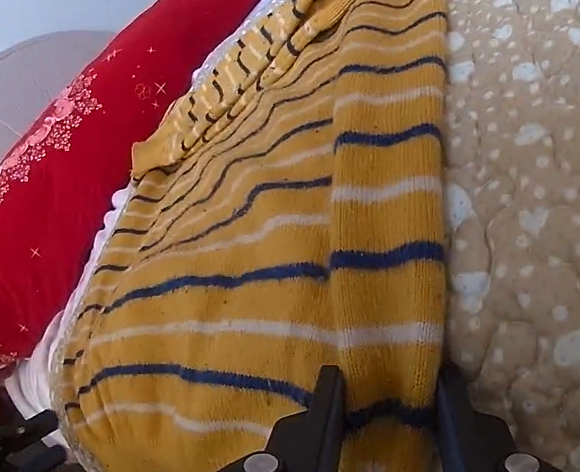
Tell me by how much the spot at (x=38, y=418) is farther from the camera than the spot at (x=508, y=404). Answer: That's about 20.1 cm.
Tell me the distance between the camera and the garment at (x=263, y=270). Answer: That's 15.9 cm.
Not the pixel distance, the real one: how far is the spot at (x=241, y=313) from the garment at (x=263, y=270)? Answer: Roughly 1.7 cm in a straight line.
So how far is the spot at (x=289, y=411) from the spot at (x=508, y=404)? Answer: About 6.6 cm.
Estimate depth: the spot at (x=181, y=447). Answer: The depth is 17.0 cm.
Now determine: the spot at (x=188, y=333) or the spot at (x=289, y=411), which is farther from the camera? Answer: Probably the spot at (x=188, y=333).
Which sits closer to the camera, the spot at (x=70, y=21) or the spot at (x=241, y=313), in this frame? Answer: The nearer one is the spot at (x=241, y=313).
